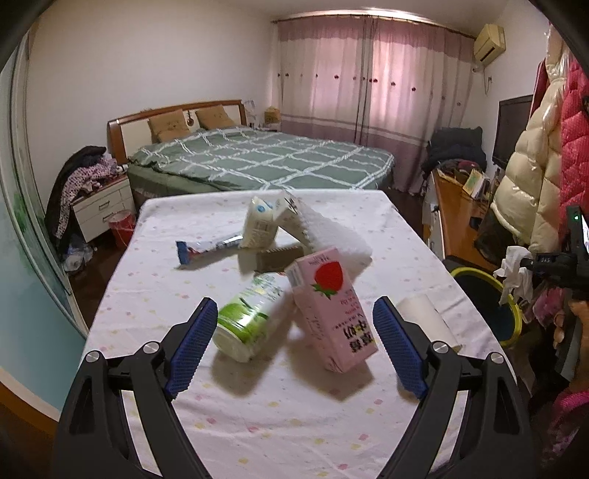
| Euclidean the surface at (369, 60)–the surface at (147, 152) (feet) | 9.6 |
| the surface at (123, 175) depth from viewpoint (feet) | 5.1 |
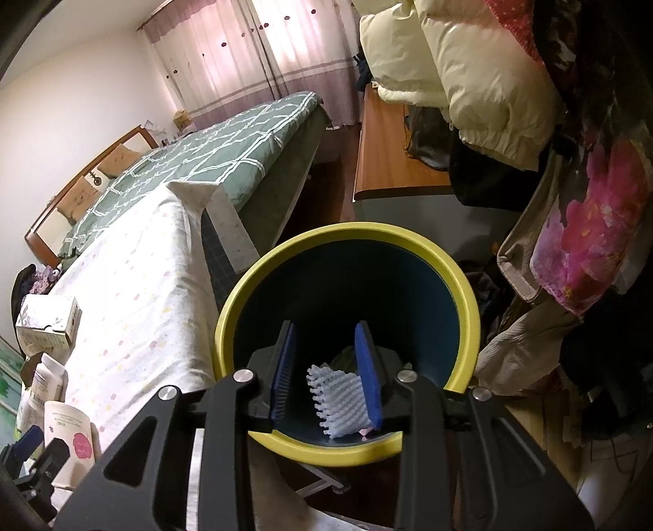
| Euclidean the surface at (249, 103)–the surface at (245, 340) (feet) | 10.1 |
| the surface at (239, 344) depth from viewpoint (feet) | 0.8 |
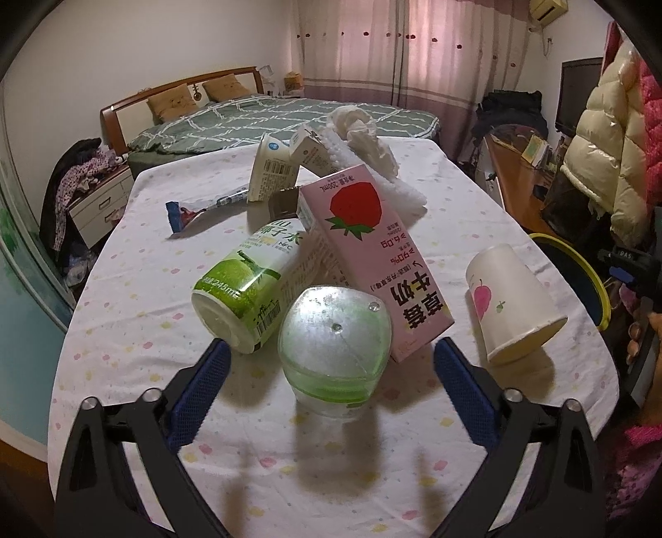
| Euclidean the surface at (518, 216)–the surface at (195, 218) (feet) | 3.0 |
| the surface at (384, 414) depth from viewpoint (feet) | 0.5 |
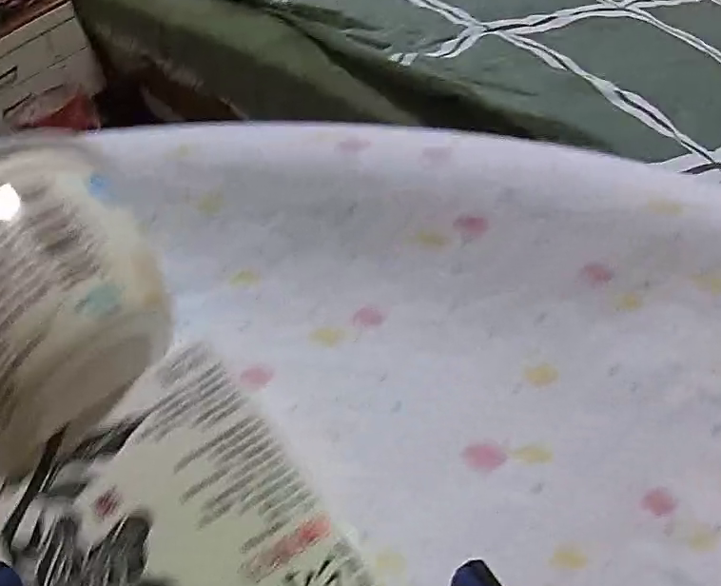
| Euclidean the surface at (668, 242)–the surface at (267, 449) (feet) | 0.5 |
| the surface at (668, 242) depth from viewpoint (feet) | 0.6 |
